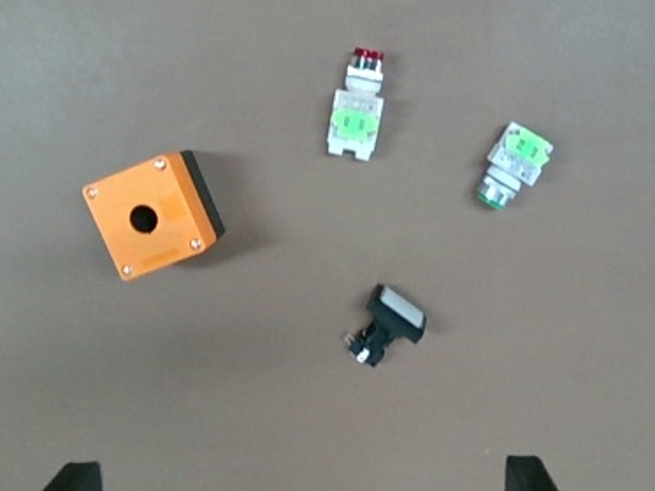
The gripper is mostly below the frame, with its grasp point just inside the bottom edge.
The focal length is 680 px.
What's the horizontal offset of the orange box near (157,218) from the tool tip in this view?
=> Left: 0.139 m.
What is the remaining forward travel for the fingers to reach the orange box near (157,218)?
=> 0.359 m.
How much do I need to move up or down, in my own frame, to center the gripper on the orange box near (157,218)?
=> Up: 0.031 m.
